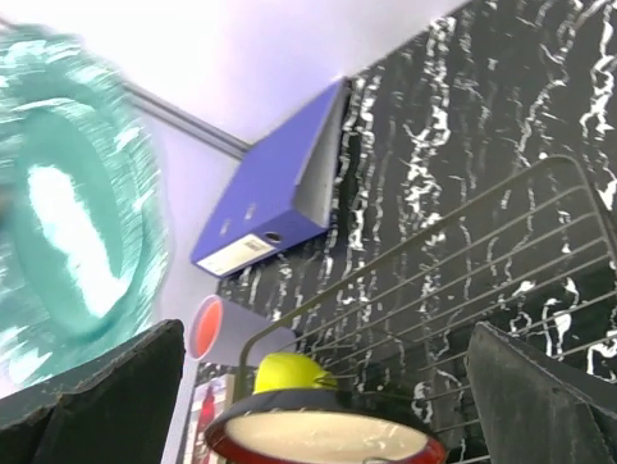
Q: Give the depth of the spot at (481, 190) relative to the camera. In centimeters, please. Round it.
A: About 52 cm.
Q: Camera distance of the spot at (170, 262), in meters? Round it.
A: Roughly 0.95 m.
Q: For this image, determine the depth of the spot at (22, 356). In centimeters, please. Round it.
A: Close to 29 cm.
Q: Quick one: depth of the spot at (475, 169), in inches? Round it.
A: Depth: 21 in.
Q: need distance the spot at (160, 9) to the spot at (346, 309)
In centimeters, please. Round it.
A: I'd say 53 cm.
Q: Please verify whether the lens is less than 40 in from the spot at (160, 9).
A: yes
